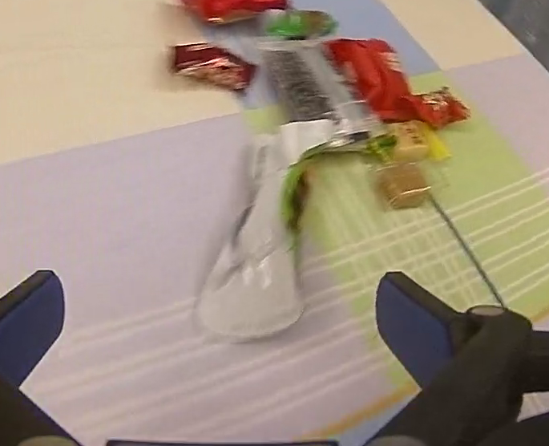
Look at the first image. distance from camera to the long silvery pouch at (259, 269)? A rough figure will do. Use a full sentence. The long silvery pouch at (259, 269) has a depth from the camera of 10 inches.
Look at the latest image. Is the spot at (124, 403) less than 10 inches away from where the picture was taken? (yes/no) yes
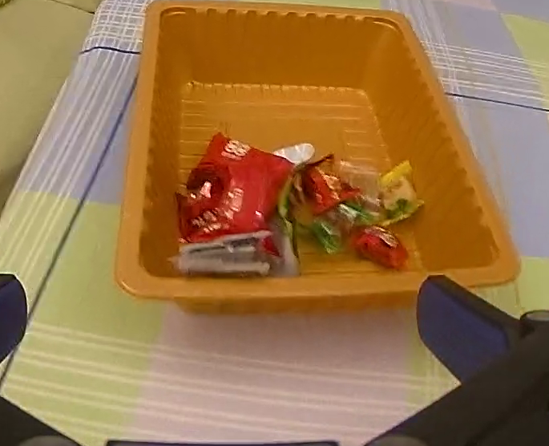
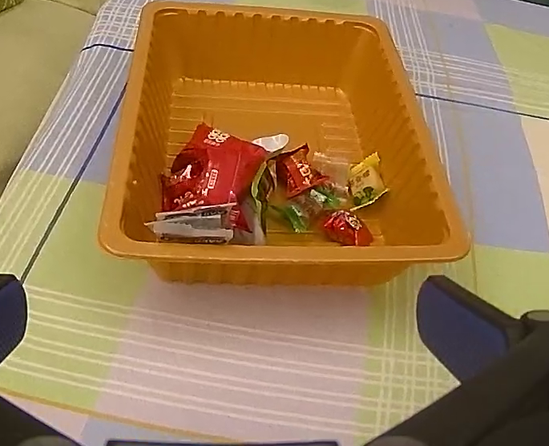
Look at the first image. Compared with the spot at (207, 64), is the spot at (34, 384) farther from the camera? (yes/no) no
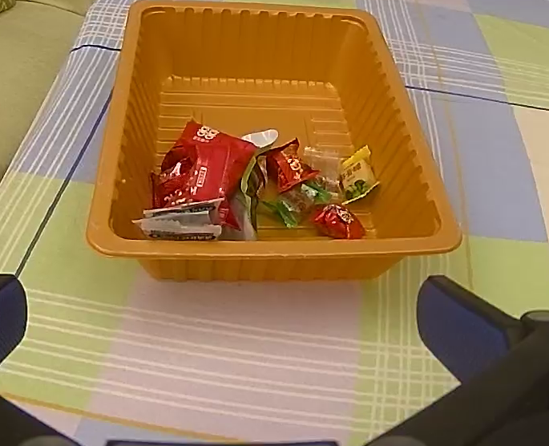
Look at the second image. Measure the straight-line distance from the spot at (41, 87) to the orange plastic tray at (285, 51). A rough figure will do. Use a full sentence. The actual distance between the spot at (41, 87) and the orange plastic tray at (285, 51) is close to 25 inches.
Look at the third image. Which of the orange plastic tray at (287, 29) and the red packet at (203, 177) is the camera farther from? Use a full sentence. Of the orange plastic tray at (287, 29) and the red packet at (203, 177), the one sitting further away is the orange plastic tray.
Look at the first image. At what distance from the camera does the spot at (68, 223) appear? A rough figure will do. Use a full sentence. The spot at (68, 223) sits 10 inches from the camera.
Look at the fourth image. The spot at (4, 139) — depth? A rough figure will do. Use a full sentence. The spot at (4, 139) lies at roughly 36 inches from the camera.
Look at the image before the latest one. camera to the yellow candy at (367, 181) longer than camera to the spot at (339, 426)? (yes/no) yes
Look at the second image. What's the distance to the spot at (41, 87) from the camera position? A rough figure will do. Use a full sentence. The camera sees the spot at (41, 87) at a depth of 37 inches.
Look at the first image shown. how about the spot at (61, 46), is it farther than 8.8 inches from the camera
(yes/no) yes
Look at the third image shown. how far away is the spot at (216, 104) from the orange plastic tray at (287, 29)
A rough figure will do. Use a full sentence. The distance separating the orange plastic tray at (287, 29) and the spot at (216, 104) is roughly 4 inches.
